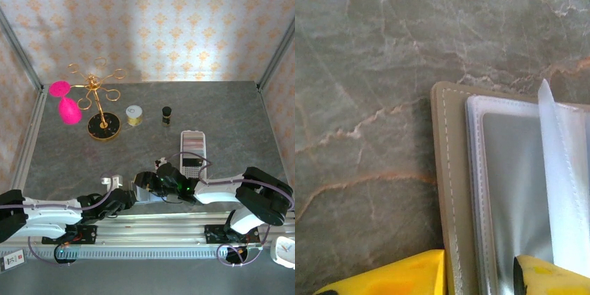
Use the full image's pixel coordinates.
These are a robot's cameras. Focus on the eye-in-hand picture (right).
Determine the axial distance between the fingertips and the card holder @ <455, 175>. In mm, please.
13 millimetres
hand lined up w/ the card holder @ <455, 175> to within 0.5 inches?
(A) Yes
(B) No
B
